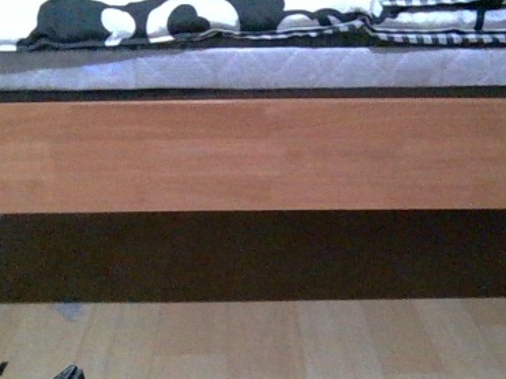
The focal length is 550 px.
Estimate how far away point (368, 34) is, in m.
0.756
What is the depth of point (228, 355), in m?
0.938
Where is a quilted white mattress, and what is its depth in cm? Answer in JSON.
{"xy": [258, 68], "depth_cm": 75.8}
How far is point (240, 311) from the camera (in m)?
1.024
